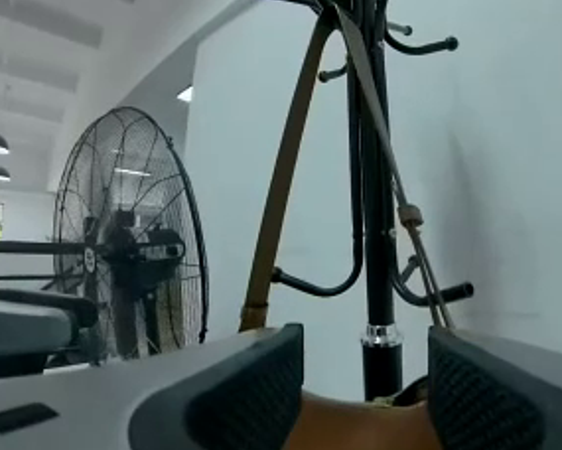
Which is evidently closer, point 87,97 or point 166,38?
point 166,38

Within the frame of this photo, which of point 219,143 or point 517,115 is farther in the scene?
point 219,143

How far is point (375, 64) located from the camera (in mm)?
326

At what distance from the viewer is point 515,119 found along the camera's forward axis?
481mm

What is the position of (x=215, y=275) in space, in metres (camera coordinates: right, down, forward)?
(-0.264, 0.204, 1.241)

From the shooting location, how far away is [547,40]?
0.407 metres

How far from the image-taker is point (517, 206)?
0.492 metres

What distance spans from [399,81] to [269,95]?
0.509 meters

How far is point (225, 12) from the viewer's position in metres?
1.217

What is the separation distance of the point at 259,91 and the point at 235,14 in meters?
0.520

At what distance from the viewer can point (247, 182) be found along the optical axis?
109.8 cm

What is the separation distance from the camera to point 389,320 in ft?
1.097

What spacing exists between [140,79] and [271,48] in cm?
132.7

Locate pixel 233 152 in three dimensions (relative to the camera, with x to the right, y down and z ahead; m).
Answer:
(-0.191, -0.277, 1.164)

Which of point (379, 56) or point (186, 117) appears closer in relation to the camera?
point (379, 56)

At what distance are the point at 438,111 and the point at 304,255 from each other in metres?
0.556

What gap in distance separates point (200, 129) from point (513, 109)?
126.2 centimetres

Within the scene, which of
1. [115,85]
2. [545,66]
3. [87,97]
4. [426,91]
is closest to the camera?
[545,66]

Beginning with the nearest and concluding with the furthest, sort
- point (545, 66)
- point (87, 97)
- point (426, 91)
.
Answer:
point (545, 66), point (426, 91), point (87, 97)

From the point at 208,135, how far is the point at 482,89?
1.108 m

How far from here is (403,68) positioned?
0.666m

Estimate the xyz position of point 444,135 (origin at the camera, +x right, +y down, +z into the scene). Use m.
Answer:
(0.376, -0.206, 0.599)

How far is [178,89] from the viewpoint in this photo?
190.9 centimetres
